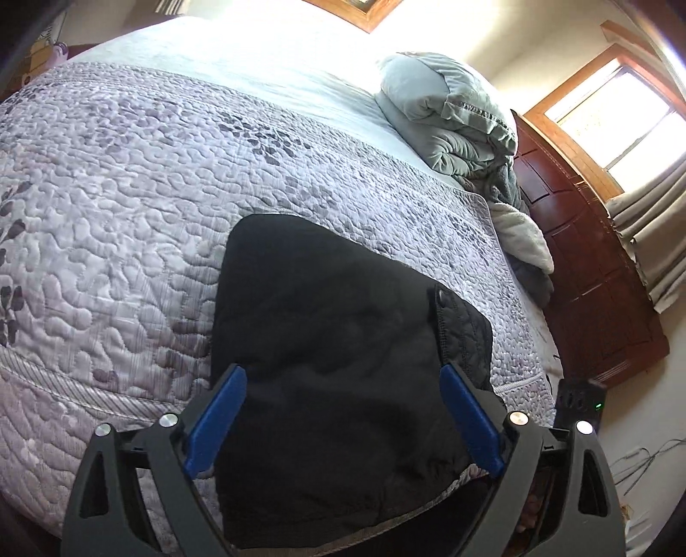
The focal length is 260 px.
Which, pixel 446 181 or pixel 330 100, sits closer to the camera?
pixel 330 100

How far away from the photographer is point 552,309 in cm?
92.5

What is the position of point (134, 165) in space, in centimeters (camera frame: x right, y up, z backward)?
(-23.6, 14.1, -20.4)

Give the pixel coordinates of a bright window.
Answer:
[609, 124]

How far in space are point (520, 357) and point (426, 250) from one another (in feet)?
1.288

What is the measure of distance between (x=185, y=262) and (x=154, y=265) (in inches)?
1.19

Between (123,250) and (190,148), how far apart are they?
0.609 ft

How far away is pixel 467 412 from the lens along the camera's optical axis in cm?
8.5

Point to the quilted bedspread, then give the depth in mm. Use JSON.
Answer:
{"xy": [129, 223], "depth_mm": 179}

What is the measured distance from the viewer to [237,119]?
365mm

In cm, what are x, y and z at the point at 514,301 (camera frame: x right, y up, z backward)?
(52.1, -3.7, -67.4)

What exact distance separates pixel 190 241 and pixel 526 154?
175.7cm

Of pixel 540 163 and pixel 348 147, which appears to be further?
pixel 540 163

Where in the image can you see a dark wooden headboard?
[600, 274]

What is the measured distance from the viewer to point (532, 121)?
3.767ft

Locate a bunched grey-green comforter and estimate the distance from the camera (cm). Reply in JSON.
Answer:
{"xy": [450, 116], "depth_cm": 74.7}

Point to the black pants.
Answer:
[326, 369]

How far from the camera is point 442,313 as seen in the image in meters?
0.234

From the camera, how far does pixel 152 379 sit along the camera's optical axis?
14.6 centimetres

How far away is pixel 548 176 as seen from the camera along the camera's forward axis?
40.49 inches

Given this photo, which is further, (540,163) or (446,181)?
(540,163)

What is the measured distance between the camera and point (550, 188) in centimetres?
101.4
